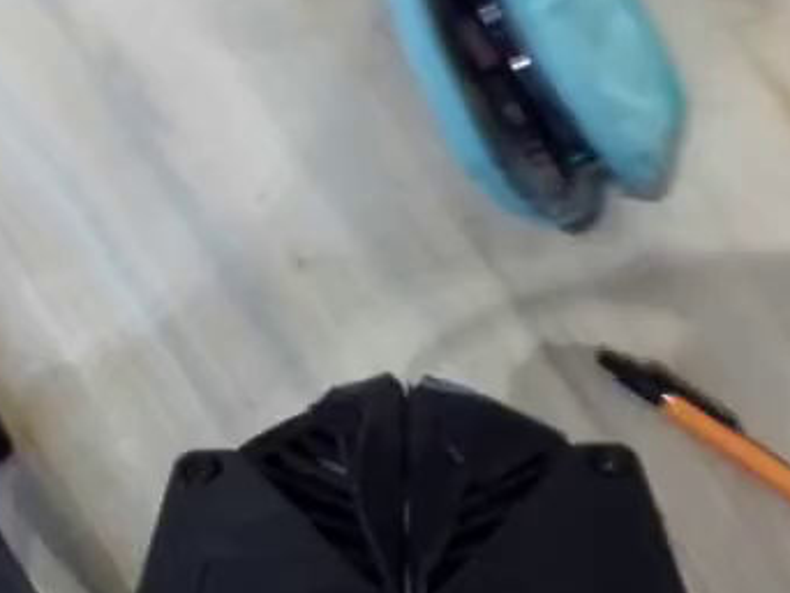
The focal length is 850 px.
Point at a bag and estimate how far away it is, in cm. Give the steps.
Pixel: (541, 63)
Endpoints: (431, 105), (639, 5)
Size in pixels = √((639 − 431)² + (105 − 5)²) = 231 px
True size ≈ 7.7 cm
Depth = focal length × true size / size in pixels = 850 × 7.7 / 231 = 28.3 cm
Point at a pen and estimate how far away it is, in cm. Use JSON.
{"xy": [749, 455], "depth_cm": 35.4}
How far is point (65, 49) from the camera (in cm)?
42.3
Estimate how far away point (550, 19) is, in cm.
27.7
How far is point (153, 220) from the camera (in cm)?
42.3
